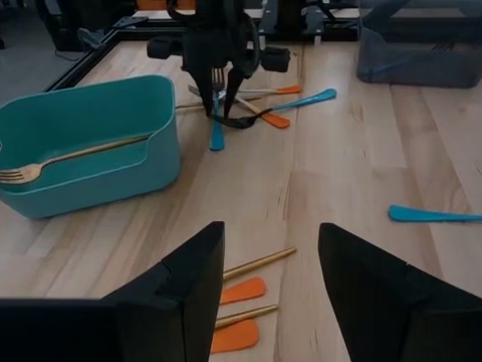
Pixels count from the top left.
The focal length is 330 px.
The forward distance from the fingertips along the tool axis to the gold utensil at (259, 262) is 15.7 cm.
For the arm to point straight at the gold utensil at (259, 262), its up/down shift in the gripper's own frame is 11.3 cm down.
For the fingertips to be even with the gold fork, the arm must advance 21.3 cm.
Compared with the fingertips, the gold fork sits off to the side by 24.1 cm to the left.
